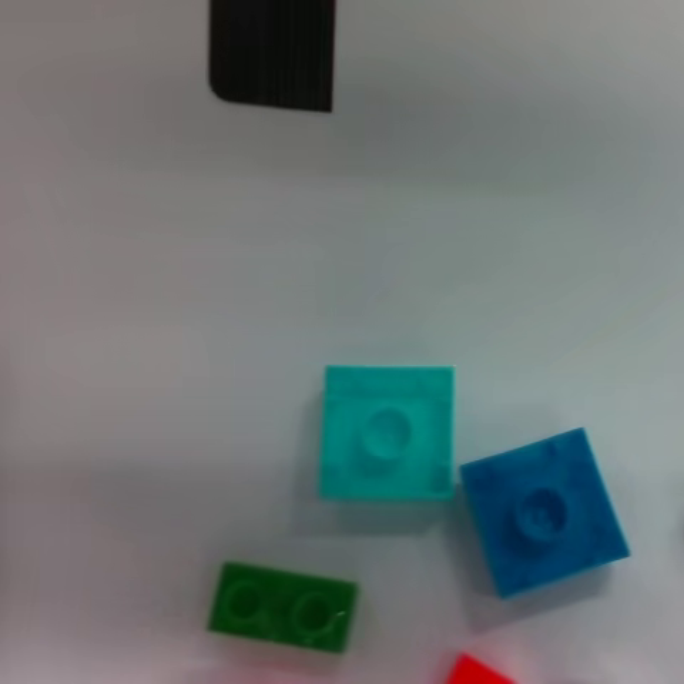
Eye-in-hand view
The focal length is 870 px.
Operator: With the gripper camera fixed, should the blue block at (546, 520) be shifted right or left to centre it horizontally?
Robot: left
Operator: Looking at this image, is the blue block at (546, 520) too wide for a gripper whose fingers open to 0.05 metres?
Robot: Nope
